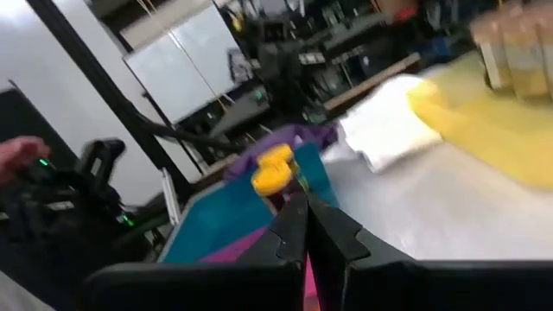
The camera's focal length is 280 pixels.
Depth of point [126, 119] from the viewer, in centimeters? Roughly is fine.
71 cm.
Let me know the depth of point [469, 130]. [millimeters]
330 mm.
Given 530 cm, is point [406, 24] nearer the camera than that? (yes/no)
Yes.
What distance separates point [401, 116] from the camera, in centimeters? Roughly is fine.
42 cm.
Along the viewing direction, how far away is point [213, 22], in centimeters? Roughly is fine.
329 cm.
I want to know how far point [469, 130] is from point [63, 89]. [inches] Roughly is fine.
115 in.
